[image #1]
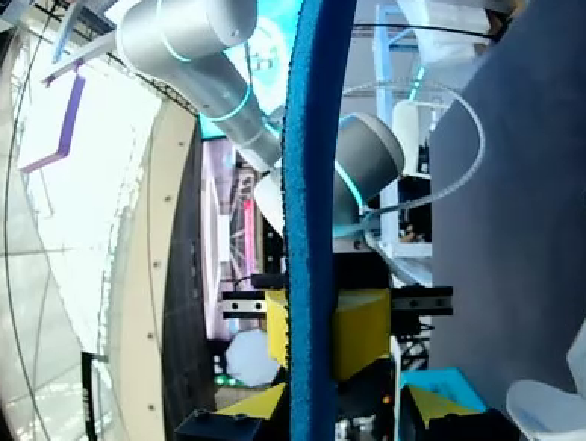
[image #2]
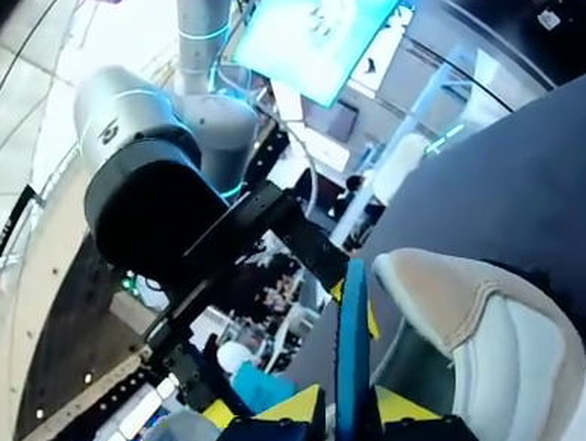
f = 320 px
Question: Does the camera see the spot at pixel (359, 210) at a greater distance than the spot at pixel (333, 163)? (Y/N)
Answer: N.

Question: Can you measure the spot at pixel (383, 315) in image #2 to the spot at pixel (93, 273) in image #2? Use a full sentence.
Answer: In the real scene, the spot at pixel (383, 315) in image #2 and the spot at pixel (93, 273) in image #2 are separated by 21.0ft, point to point.

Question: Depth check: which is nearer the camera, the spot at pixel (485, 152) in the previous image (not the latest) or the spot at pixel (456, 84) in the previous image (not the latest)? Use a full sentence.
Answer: Measured from the camera, the closer of the spot at pixel (485, 152) in the previous image (not the latest) and the spot at pixel (456, 84) in the previous image (not the latest) is the spot at pixel (485, 152) in the previous image (not the latest).

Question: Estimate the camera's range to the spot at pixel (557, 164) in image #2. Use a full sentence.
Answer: The estimated depth of the spot at pixel (557, 164) in image #2 from the camera is 0.7ft.

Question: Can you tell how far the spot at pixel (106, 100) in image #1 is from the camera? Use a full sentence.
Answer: Seen from the camera, the spot at pixel (106, 100) in image #1 lies at a depth of 13.6ft.

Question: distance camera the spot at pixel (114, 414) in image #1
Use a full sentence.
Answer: From the look of it, the spot at pixel (114, 414) in image #1 is 13.6ft from the camera.

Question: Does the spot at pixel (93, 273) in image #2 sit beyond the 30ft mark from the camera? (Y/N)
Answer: N.

